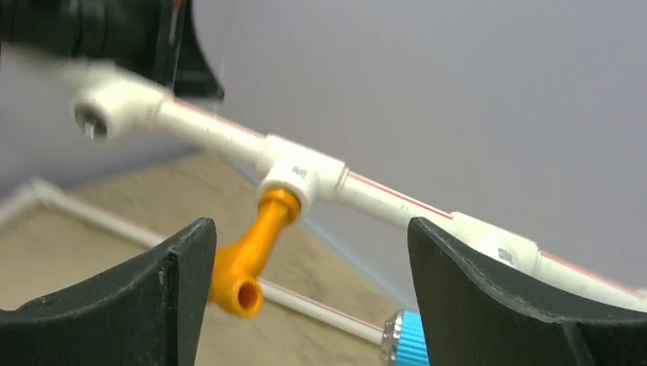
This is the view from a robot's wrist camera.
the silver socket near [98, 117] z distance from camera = 29.8 centimeters
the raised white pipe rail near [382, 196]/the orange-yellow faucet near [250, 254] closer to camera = the orange-yellow faucet
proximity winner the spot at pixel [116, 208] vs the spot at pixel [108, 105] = the spot at pixel [108, 105]
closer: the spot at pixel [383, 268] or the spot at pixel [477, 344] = the spot at pixel [477, 344]
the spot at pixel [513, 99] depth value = 55.2 centimeters
